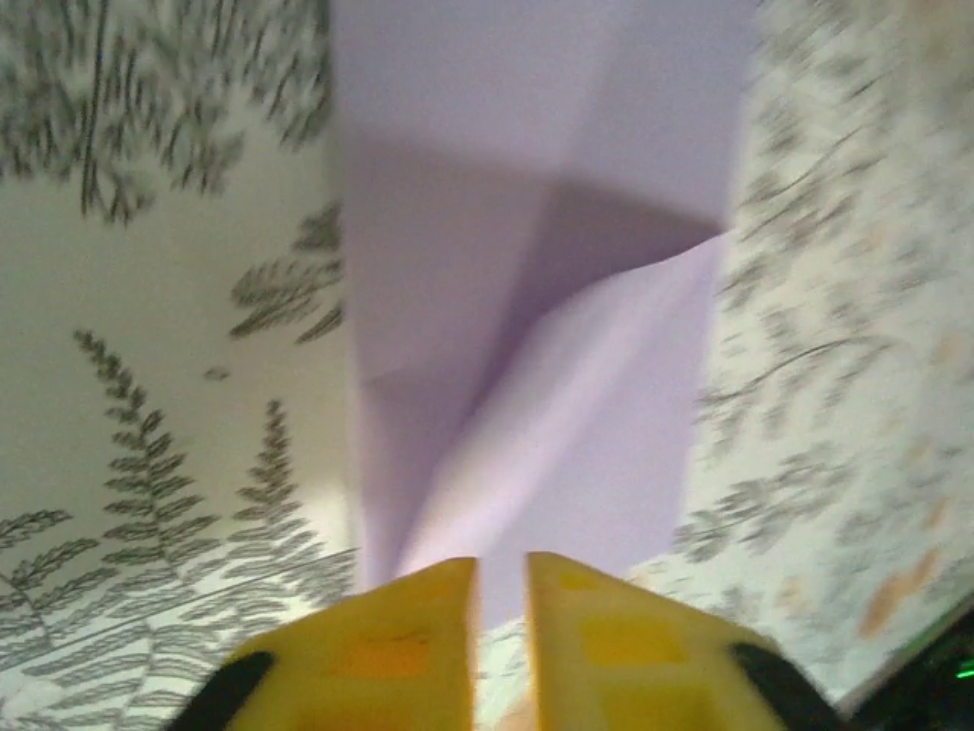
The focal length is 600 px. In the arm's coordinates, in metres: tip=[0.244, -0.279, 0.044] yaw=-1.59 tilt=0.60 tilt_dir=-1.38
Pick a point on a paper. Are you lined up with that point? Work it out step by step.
Paper: at (533, 229)
Going straight down, the gripper lands at: (415, 497)
Error right in the image ≈ 0.028 m
Error up in the image ≈ 0.051 m
Image right, in the arm's axes = (cos(yaw), sin(yaw)) = (cos(-1.59), sin(-1.59)) = (-0.019, -1.000)
Image up, in the arm's axes = (-sin(yaw), cos(yaw)) = (1.000, -0.019)
Move = error right × image right + error up × image up = 0.028 × (-0.019, -1.000) + 0.051 × (1.000, -0.019) = (0.050, -0.029) m
Target = tip + move = (0.244, -0.279) + (0.050, -0.029) = (0.294, -0.308) m
Length of the move = √(0.050² + (-0.029)²) = 0.058 m
Lined up (within 0.02 m)? 0.058 ≥ 0.02, so no
